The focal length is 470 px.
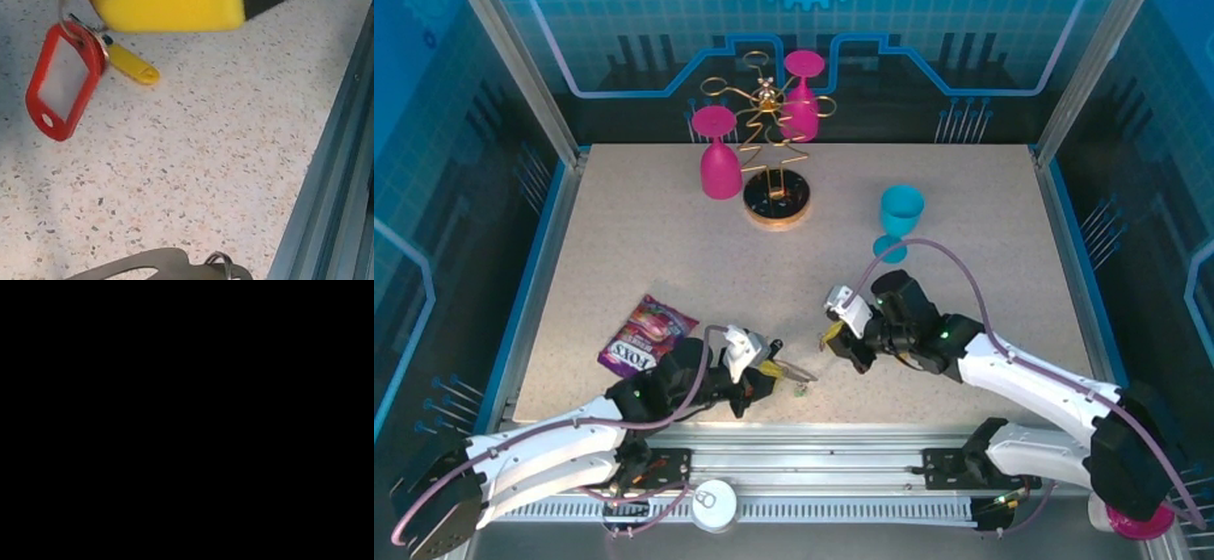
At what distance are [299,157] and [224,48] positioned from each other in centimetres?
11.5

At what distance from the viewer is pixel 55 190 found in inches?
9.34

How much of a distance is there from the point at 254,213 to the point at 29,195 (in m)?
0.13

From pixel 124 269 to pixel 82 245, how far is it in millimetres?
24

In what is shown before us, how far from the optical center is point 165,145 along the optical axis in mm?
293

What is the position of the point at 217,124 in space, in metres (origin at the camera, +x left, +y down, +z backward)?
(-0.019, -0.010, -0.328)

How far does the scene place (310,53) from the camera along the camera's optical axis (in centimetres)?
44.9

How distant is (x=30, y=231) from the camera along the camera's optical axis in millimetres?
215

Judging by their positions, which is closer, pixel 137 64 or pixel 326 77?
pixel 137 64

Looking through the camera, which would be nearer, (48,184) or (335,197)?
(48,184)

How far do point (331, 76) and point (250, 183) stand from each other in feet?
0.59

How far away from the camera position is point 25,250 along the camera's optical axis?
0.21 meters

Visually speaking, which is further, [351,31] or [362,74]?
[351,31]

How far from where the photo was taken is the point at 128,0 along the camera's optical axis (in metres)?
0.12

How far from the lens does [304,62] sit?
435 mm

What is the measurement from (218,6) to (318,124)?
26.5 cm

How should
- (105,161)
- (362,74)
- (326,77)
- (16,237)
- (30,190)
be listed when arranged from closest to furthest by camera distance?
(16,237)
(30,190)
(105,161)
(326,77)
(362,74)

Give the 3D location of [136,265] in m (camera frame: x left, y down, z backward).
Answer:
(0.025, 0.062, -0.226)

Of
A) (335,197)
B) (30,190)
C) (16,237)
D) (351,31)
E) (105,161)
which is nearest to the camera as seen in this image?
(16,237)

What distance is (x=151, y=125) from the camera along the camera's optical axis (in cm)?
30.1

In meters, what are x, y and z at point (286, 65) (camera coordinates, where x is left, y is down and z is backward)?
(-0.082, -0.061, -0.417)

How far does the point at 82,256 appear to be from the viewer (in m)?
0.22

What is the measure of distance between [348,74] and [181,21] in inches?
13.89
